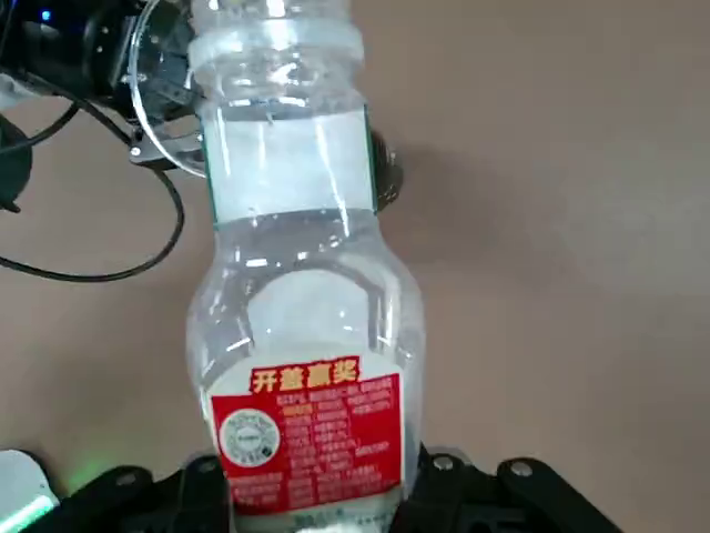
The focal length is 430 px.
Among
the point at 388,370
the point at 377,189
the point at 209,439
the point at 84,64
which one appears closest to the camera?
the point at 388,370

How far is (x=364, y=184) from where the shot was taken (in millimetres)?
112

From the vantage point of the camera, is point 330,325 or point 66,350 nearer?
point 330,325

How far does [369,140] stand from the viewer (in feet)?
0.369

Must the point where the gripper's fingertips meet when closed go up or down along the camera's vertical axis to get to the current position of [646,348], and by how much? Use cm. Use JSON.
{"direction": "down", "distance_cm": 4.0}

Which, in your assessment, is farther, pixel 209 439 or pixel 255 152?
pixel 209 439

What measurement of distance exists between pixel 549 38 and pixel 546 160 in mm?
148

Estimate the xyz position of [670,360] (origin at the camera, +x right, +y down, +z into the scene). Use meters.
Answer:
(0.369, 0.108, 0.500)

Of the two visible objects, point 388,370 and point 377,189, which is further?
point 377,189

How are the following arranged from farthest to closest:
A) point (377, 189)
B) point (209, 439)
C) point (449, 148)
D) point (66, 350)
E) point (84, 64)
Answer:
1. point (66, 350)
2. point (209, 439)
3. point (449, 148)
4. point (377, 189)
5. point (84, 64)

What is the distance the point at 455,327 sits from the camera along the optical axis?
1.825ft

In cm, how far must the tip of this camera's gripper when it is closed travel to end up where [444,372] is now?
43.2

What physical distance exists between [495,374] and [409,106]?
36.4 cm

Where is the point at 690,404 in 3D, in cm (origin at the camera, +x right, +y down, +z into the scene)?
(38.9, 15.9, 49.7)

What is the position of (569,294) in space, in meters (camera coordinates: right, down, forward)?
(0.261, 0.032, 0.523)

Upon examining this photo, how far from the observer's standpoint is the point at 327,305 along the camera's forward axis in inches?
3.95

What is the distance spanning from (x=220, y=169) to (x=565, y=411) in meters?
0.552

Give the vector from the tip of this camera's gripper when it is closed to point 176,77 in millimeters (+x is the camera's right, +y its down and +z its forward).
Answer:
(-95, -165, 90)

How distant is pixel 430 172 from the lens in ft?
1.829

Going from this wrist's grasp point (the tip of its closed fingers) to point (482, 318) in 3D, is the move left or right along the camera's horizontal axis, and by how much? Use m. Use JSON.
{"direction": "right", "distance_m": 0.169}

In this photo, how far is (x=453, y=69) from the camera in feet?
1.793

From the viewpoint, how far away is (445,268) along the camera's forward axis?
0.557 m

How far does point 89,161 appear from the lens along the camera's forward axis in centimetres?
67.6

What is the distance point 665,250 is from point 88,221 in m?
0.810

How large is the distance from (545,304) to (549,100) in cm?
25.0

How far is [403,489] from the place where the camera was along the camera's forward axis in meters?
0.098

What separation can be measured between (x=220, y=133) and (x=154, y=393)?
26.27 inches
